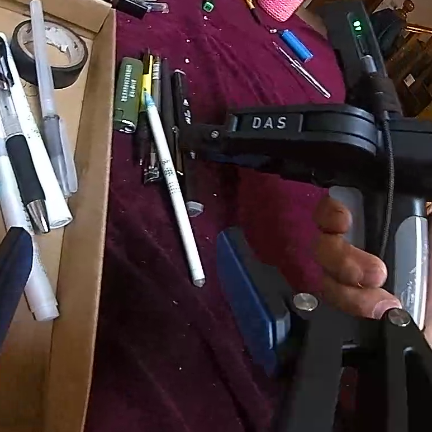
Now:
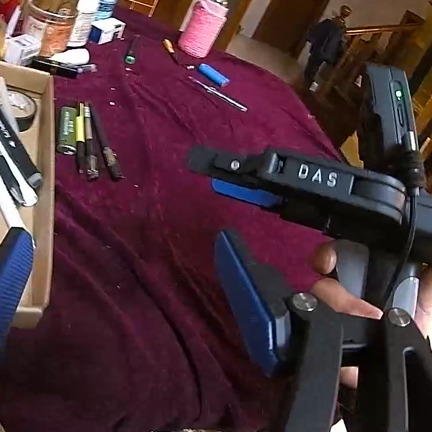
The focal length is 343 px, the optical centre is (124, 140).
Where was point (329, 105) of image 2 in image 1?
hidden
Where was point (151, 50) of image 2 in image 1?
[230, 0]
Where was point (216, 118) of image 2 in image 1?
[301, 102]
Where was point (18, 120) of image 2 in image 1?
[54, 72]
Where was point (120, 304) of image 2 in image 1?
[177, 398]
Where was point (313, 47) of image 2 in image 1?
hidden
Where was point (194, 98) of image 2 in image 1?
[278, 70]
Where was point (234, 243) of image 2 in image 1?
on the gripper
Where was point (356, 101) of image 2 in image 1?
[401, 100]
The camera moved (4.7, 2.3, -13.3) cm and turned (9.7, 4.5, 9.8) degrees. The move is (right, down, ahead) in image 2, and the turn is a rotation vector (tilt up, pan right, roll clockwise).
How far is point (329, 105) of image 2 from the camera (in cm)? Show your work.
Same point in image 1: hidden, so can't triangulate
Depth by eye ≈ 311.6 cm
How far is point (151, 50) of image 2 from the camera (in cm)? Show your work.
Same point in image 1: (230, 0)
Lens distortion: too large to triangulate
Depth by eye ≈ 74.3 cm
